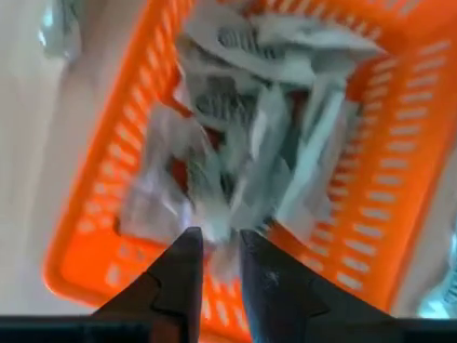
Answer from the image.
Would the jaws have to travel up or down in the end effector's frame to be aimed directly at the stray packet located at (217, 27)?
Up.
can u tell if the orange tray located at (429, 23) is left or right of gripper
Right.
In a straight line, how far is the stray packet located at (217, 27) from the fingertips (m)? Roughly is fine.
Approx. 0.10 metres.
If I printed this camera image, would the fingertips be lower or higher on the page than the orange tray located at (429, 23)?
Lower.
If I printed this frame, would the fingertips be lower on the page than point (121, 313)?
No.
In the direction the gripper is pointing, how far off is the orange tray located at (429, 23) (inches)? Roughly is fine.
Approx. 3 inches.
